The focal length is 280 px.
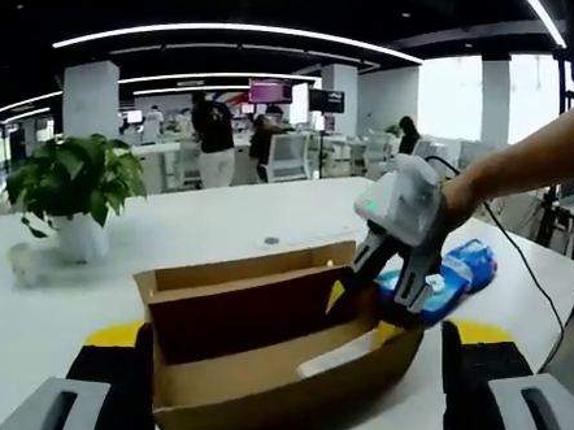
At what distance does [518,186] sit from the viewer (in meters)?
0.225

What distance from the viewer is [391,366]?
0.840ft

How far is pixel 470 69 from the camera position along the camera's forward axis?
3921mm

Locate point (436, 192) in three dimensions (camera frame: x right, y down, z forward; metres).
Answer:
(0.134, -0.019, 0.220)

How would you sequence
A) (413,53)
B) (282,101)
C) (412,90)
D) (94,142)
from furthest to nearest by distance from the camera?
(412,90) → (413,53) → (282,101) → (94,142)

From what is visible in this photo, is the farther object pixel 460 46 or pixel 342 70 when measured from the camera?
pixel 342 70

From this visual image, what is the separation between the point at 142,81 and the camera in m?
5.216

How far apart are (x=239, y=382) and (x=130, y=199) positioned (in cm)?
98.7

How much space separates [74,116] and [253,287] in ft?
18.741

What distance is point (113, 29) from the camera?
2653 mm

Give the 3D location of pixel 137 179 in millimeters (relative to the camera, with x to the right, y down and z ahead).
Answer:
(-373, -83, 606)

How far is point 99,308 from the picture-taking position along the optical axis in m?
0.384

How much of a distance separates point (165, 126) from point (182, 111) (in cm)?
63.9

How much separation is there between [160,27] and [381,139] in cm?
379.7

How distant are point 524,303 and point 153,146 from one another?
3.954 meters

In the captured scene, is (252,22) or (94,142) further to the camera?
(252,22)

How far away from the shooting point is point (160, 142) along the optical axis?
4852 millimetres

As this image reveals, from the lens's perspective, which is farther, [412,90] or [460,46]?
[412,90]

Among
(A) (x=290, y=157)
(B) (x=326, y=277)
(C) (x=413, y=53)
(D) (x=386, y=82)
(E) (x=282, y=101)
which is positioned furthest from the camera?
(D) (x=386, y=82)

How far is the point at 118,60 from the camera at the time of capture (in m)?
4.375

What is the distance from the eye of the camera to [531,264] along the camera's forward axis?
47.6 centimetres

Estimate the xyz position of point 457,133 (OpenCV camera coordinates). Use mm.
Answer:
(3380, -1601, 4513)

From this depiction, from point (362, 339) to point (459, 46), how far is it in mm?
5828
